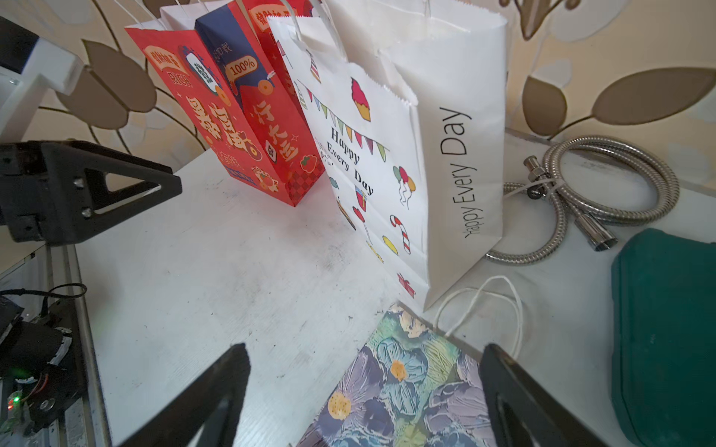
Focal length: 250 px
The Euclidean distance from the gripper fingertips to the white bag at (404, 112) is 112 millimeters.
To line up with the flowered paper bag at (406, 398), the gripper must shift right.
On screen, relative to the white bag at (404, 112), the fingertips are lower.
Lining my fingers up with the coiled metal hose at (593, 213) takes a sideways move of 293 millimeters to the right.
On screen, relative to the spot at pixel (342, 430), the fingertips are higher.
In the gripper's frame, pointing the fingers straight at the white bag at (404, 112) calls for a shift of 20 millimeters to the right and 76 millimeters up.
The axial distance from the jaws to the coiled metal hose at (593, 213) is 232 millimeters.
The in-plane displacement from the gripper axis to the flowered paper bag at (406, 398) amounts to 44 millimeters to the right and 189 millimeters down.
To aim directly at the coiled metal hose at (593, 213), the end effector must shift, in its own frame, down.
